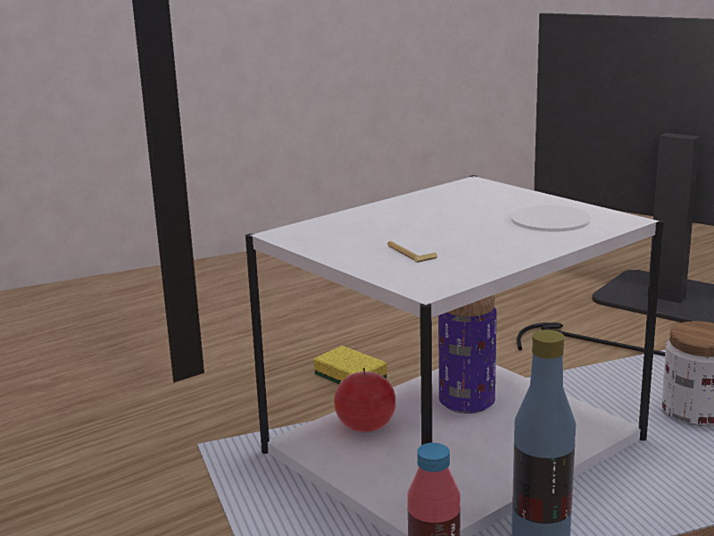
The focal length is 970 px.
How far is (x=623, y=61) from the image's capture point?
1545 millimetres

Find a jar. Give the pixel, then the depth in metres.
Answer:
[468, 356], 1.205 metres

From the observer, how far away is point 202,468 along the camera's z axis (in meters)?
1.168

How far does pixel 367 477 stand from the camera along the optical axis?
43.50 inches

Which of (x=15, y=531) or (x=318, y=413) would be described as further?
(x=318, y=413)

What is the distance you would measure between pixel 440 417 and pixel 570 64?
0.689 m

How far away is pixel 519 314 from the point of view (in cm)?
158.3

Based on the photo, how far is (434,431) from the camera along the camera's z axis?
1.199 metres

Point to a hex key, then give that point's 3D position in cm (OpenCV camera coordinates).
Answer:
(410, 254), at (5.6, -1.4, 100.4)

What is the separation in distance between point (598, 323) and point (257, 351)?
634mm

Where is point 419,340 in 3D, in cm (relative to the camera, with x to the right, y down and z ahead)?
(9.6, 11.2, 149.6)

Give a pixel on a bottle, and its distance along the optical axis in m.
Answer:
[434,495], 0.889 m

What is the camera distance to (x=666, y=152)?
151.8cm

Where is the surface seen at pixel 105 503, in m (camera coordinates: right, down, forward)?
(-0.286, 0.268, 1.104)

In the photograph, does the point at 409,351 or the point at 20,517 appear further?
the point at 409,351

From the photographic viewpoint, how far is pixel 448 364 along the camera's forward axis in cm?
122.0

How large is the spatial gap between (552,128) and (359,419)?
72.3cm

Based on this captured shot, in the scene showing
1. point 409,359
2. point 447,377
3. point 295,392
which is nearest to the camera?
point 447,377

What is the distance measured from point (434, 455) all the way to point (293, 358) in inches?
23.09

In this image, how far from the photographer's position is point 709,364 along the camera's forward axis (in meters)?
1.183
